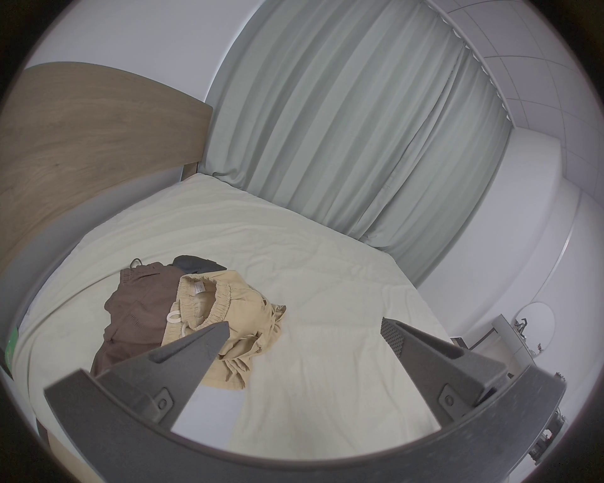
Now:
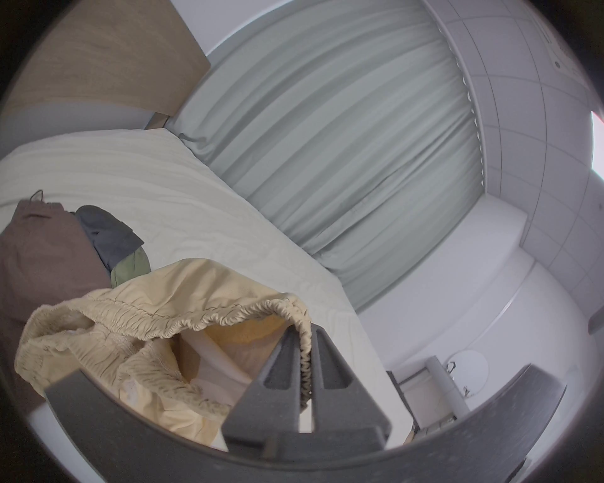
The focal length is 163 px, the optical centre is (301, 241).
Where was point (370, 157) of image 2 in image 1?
[385, 131]
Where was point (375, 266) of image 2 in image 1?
[424, 234]
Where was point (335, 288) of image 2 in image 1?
[388, 265]
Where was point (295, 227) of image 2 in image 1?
[336, 218]
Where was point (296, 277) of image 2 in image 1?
[347, 264]
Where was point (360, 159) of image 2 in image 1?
[375, 137]
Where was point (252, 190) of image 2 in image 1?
[289, 198]
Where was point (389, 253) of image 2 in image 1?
[434, 218]
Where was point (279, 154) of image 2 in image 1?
[301, 160]
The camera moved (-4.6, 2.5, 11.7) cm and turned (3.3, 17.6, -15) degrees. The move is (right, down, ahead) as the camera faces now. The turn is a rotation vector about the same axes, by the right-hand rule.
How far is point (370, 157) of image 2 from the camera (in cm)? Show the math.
Match in image 1: (385, 131)
Lens distortion: too large to triangulate
Depth by eye ≈ 111.5 cm
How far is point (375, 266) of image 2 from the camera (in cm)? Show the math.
Match in image 1: (424, 234)
Lens distortion: too large to triangulate
Depth by eye ≈ 171.8 cm
